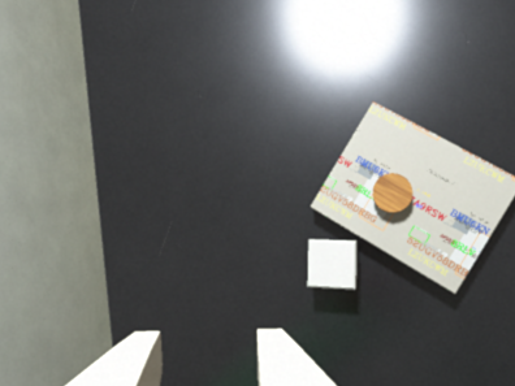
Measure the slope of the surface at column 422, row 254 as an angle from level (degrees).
0
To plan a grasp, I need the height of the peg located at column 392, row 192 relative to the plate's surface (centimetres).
1.3
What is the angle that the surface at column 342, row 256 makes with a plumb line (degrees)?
90
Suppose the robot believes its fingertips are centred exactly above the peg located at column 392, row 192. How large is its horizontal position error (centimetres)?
8.2
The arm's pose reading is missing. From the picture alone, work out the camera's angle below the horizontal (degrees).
77
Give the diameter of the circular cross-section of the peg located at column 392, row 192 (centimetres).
2.9
